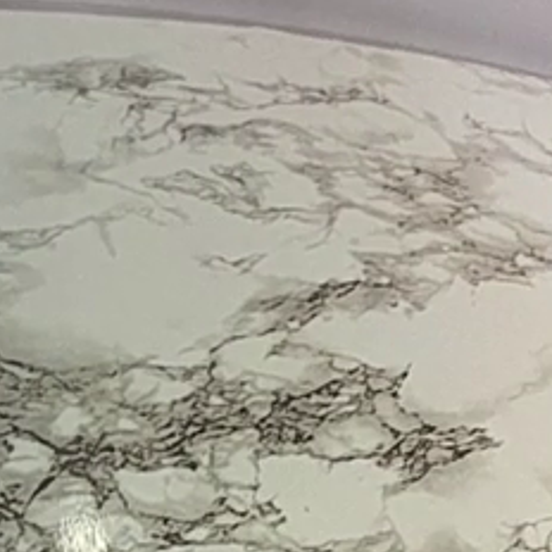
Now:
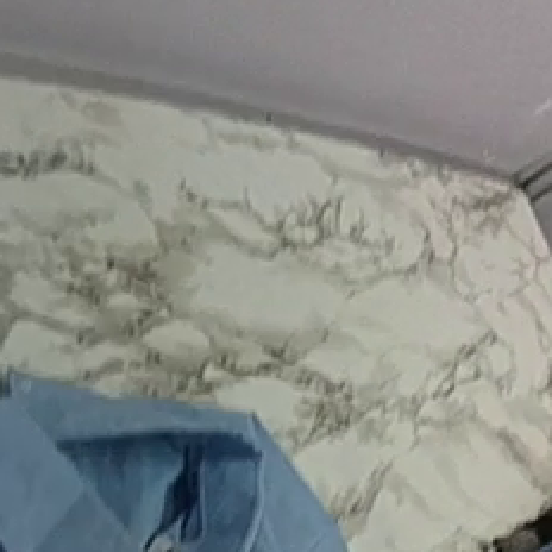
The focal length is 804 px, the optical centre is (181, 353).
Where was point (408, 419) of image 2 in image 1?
out of view
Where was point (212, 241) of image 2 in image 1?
[503, 159]
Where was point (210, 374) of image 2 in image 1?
[522, 261]
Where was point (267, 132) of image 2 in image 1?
[532, 81]
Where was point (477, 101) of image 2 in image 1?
out of view
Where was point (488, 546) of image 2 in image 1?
out of view
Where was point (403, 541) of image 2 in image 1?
out of view
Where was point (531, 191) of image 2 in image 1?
out of view
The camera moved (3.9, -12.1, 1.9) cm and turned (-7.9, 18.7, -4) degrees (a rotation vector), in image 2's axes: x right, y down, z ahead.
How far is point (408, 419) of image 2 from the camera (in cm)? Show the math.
Same point in image 1: out of view, so can't triangulate
Depth by eye: about 53.2 cm
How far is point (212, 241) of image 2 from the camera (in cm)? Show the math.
Same point in image 1: (503, 159)
Lens distortion: too large to triangulate
Depth by eye: about 50.6 cm
